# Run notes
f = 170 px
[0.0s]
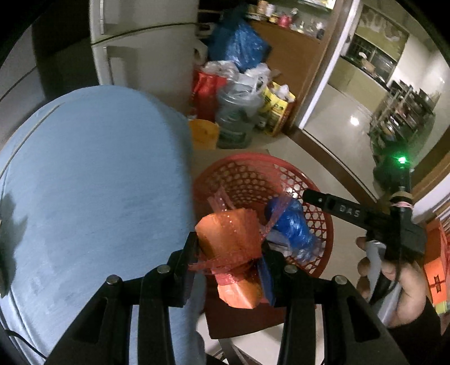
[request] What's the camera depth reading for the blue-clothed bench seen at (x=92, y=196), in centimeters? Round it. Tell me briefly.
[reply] 16 centimeters or so.
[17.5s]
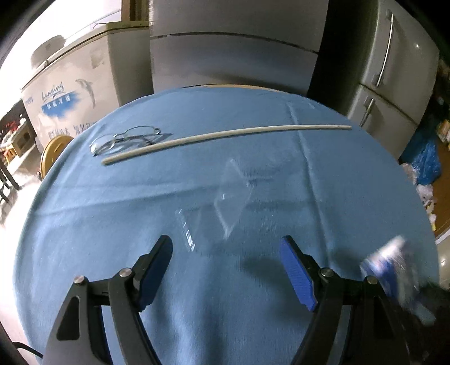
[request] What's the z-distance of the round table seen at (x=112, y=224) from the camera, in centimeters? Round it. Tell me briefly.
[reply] It's about 15 centimeters away.
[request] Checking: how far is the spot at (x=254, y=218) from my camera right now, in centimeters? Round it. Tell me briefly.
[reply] Around 17 centimeters.
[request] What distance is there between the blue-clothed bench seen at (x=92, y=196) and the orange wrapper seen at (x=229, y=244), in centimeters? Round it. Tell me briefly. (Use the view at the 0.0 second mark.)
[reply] Around 18 centimeters, point to point.
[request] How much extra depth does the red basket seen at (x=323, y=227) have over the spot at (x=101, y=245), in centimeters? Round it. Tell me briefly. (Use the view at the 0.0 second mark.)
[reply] 13 centimeters behind.
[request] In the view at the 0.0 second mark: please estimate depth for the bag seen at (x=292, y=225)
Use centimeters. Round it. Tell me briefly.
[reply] The bag seen at (x=292, y=225) sits about 26 centimeters away.
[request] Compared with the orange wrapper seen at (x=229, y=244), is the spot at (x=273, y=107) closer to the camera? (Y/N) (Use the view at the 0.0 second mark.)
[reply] N
